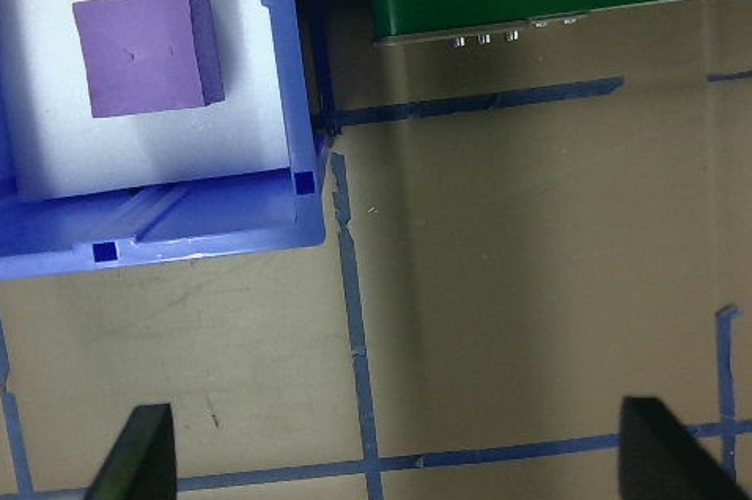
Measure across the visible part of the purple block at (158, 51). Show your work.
Physical size ≈ 6.9 cm
Endpoints: (85, 62), (214, 43)
Size in the image = √((214 − 85)² + (62 − 43)²) = 130 px
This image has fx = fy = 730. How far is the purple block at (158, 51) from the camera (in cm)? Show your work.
Distance from the camera = focal length × physical size ÷ size in the image = 730 × 6.9 ÷ 130 = 38.7 cm
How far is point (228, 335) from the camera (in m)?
0.487
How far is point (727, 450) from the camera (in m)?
0.489
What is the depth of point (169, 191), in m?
0.429
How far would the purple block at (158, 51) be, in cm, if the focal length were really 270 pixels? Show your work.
Distance from the camera = focal length × physical size ÷ size in the image = 270 × 6.9 ÷ 130 = 14.3 cm
